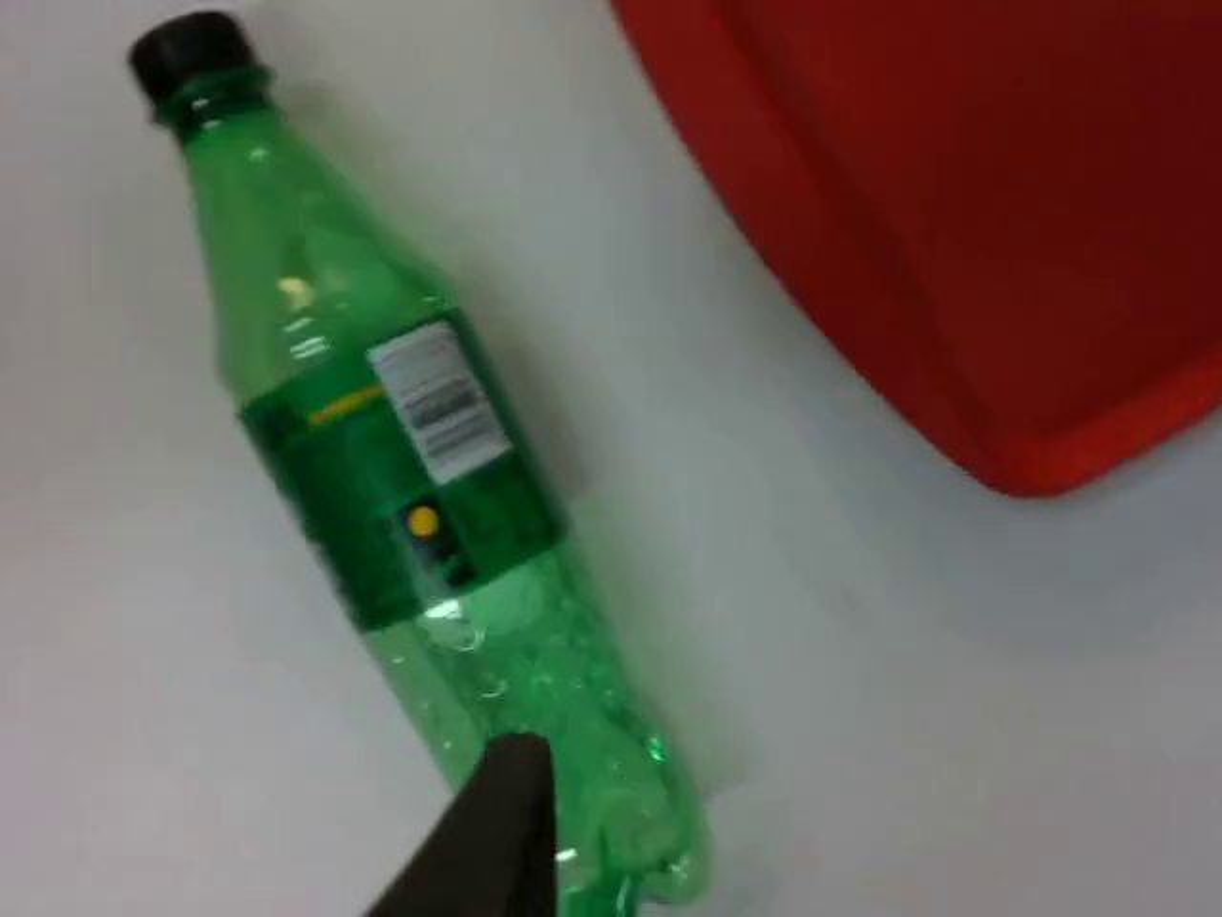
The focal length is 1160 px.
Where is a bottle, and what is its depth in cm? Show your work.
Pixel: (411, 497)
Edges: (302, 530), (512, 413)
Size in pixels = √((512 − 302)² + (530 − 413)²) = 240 px
Physical size ≈ 5.8 cm
Depth = focal length × physical size ÷ size in pixels = 1160 × 5.8 ÷ 240 = 28.0 cm
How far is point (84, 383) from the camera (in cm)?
32.0
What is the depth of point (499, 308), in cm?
32.0
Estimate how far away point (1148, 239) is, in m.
0.32
